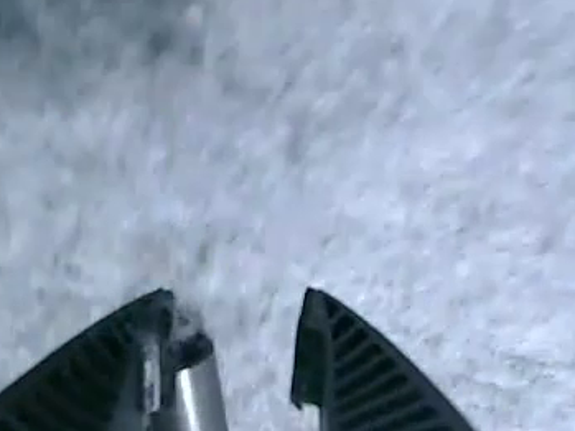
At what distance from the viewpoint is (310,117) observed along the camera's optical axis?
0.528 ft

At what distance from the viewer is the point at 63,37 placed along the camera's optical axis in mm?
151

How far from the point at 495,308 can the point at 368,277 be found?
0.03m

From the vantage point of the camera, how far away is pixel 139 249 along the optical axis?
0.558ft

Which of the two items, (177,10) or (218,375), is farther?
(218,375)

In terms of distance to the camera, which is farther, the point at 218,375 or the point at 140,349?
the point at 218,375

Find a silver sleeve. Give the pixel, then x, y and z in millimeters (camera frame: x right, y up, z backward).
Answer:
(198, 412), at (-20, -45, -171)

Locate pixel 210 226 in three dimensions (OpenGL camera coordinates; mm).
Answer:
(-18, -2, -169)

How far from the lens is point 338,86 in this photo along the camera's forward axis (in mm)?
159

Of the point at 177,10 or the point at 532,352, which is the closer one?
the point at 177,10

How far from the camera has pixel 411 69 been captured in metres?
0.16

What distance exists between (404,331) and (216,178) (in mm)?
59

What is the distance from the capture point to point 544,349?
0.612 feet

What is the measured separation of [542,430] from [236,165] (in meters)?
0.10

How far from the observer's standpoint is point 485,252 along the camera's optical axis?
176 millimetres

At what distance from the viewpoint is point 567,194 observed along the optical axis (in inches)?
6.76

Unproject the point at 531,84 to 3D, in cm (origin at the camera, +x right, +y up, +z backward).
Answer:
(5.2, 2.8, -16.2)

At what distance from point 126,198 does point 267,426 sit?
70 millimetres
